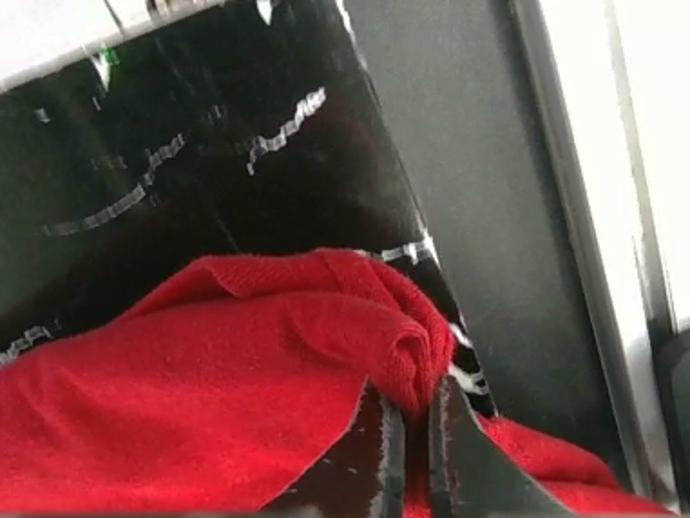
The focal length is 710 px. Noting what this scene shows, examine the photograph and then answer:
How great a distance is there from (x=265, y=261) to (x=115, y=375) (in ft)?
0.138

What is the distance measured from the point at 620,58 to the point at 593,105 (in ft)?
0.043

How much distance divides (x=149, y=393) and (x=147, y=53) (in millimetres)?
76

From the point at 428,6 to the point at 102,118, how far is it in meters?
0.081

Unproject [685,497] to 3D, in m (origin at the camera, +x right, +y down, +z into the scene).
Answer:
(0.123, 0.086, 0.239)

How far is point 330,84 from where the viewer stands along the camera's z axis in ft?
0.575

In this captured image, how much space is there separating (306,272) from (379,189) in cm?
3.6

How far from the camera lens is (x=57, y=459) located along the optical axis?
0.556 feet

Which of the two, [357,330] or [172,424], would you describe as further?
[172,424]

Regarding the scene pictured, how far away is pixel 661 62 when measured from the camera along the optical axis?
0.581 ft

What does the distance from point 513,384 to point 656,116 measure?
0.091m

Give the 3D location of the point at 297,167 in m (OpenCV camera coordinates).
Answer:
(-0.011, -0.023, 0.182)

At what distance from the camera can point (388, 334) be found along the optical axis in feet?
0.431

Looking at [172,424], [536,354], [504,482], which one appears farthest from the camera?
[536,354]

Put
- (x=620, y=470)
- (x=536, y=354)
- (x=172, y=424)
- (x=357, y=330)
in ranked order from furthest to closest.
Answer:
(x=620, y=470) > (x=536, y=354) > (x=172, y=424) > (x=357, y=330)

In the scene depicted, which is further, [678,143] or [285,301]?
[678,143]

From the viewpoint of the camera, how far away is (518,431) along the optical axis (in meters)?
0.209

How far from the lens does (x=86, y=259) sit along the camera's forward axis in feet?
0.614

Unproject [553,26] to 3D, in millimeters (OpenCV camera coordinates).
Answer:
(51, -57, 172)

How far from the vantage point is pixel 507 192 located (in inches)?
7.61

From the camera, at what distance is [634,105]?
182mm

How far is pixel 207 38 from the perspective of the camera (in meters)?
0.168
